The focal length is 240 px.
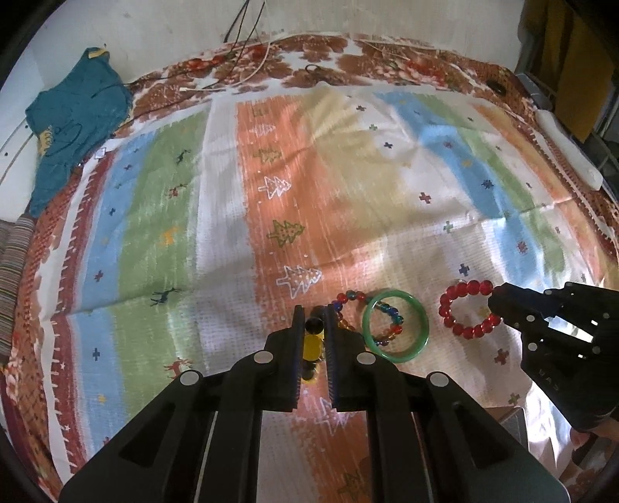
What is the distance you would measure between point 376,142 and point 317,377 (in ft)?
1.13

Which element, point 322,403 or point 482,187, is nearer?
point 322,403

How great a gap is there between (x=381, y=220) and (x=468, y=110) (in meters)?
0.54

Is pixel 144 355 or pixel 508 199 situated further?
pixel 508 199

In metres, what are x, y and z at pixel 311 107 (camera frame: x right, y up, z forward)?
(-0.005, 0.281, 0.391)

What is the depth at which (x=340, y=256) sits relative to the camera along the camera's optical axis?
244 millimetres

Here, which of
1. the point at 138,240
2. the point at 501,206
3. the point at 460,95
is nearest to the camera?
the point at 138,240

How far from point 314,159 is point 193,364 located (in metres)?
0.30

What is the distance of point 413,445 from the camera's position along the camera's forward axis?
37 millimetres

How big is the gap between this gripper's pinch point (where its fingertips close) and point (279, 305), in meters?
0.10

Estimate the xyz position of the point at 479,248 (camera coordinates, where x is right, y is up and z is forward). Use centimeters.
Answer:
(21.1, 0.9, 25.1)

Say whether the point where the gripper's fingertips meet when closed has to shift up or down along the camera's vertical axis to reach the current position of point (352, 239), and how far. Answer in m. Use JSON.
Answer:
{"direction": "up", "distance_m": 0.052}

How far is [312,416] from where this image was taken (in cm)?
17.3

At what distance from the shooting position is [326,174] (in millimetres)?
308

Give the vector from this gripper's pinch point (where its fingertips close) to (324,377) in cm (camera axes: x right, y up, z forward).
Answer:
(1.0, -7.5, 6.3)

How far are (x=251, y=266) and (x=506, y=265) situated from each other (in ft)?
1.08

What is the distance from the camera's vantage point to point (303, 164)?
31.8cm

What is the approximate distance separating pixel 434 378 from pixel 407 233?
0.22 m

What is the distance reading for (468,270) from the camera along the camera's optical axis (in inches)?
9.63

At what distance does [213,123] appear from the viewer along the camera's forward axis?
14.51 inches

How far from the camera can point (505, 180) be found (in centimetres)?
33.4

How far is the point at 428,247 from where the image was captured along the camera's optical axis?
10.08 inches

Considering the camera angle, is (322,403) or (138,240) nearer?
(322,403)

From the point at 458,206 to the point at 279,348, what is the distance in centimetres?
31.4

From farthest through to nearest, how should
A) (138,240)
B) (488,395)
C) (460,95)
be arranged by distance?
(460,95) > (138,240) > (488,395)

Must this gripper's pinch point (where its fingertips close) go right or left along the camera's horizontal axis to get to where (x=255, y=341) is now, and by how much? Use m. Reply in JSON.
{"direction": "left", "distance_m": 0.054}

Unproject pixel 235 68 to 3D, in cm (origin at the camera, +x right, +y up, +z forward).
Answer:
(-21.9, 52.5, 48.8)
